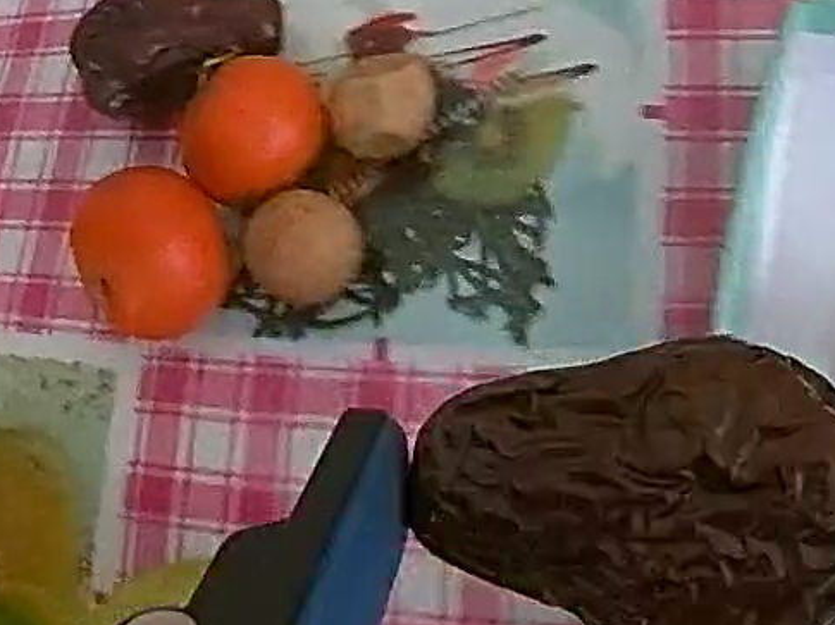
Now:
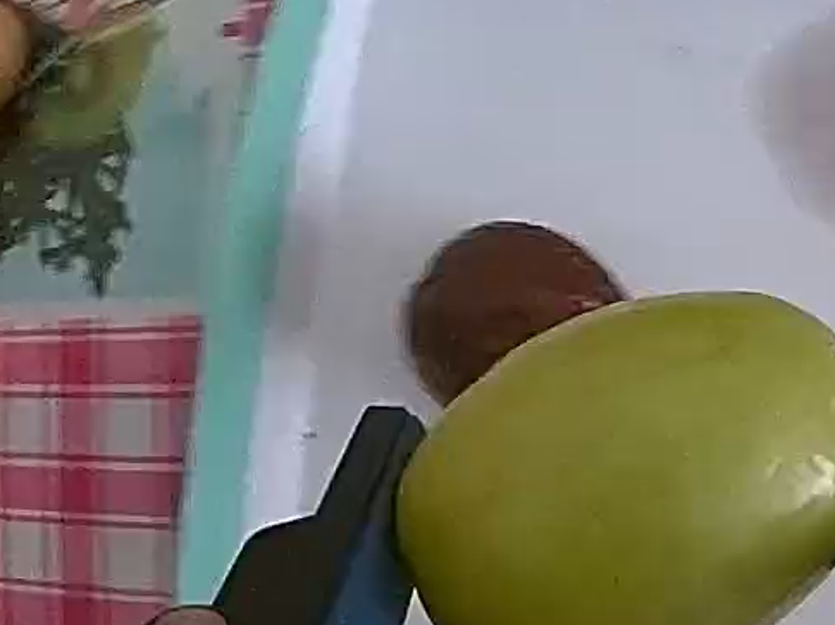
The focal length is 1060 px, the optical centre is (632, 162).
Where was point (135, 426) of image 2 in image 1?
hidden
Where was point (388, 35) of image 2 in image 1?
[811, 135]
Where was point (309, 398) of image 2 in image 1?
hidden
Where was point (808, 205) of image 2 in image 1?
out of view
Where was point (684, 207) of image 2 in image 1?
out of view
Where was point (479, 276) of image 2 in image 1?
out of view
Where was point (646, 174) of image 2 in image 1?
out of view
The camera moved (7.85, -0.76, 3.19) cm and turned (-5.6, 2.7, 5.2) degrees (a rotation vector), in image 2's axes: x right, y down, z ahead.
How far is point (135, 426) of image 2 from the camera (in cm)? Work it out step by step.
Same point in image 1: hidden, so can't triangulate
Depth by eye ≈ 19.2 cm
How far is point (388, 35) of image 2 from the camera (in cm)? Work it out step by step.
Same point in image 1: (811, 135)
Lens distortion: small
Corrected for the turn = (811, 135) rotated by (5.6, -2.7, -5.2) degrees = (753, 17)
Disparity in x = 753 - 388 = 365 px
Pixels from centre = 753 - 632 = 121 px
Depth = (focal length × move right - pixels from centre × move ahead) / disparity = (1060 × 7.85 - 121 × 3.19) / 365 = (8321 - 385.99) / 365 = 7935.01 / 365 = 21.7 cm
